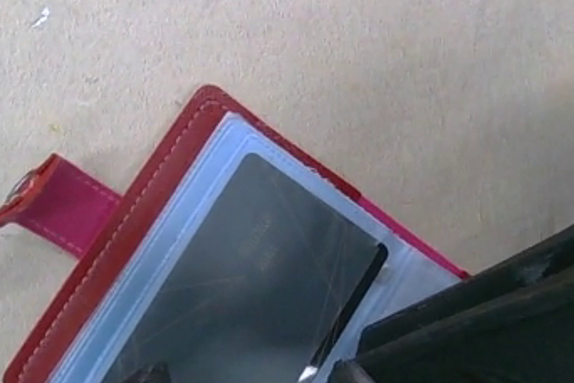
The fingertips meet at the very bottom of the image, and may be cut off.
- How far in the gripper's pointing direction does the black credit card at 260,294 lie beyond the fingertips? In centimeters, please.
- That'd be 4.0 cm.
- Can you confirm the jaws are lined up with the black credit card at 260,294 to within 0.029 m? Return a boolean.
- true
